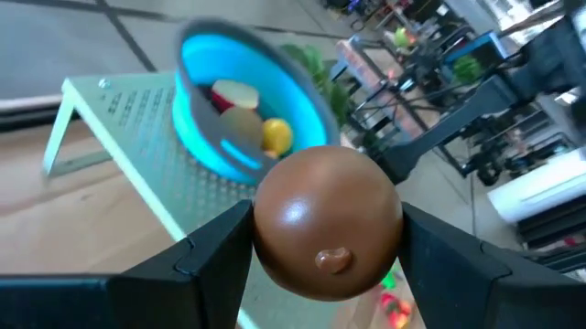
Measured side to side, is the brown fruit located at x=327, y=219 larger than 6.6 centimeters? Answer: nope
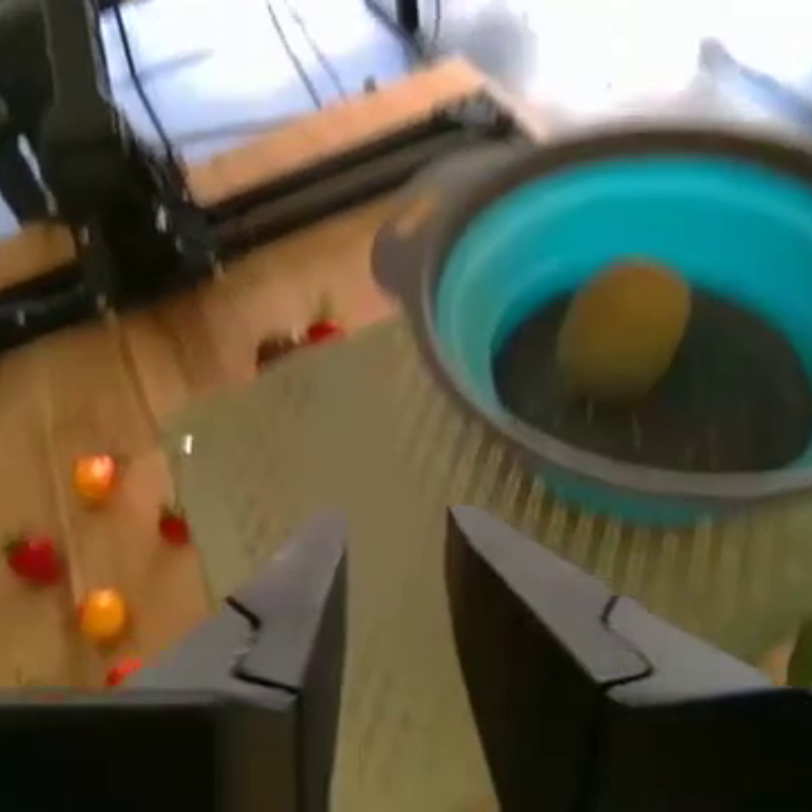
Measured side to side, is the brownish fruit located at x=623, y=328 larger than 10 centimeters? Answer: nope
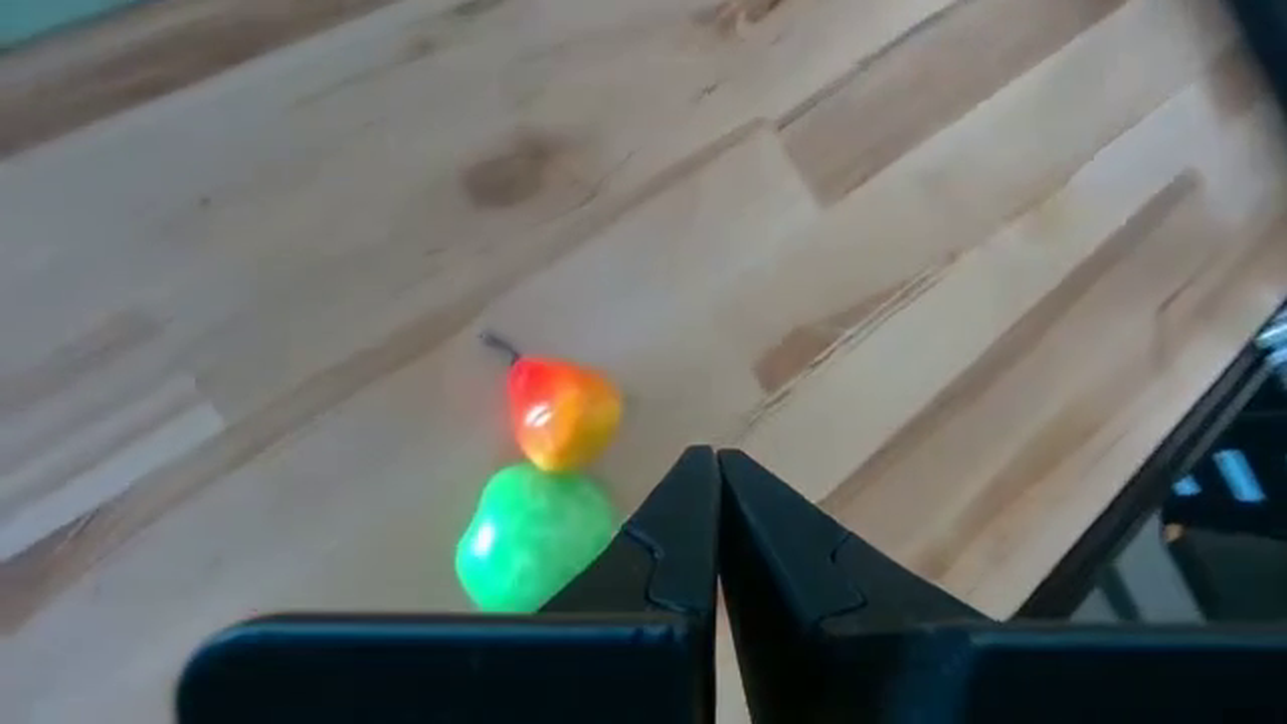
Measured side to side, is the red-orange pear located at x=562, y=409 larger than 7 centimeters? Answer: nope
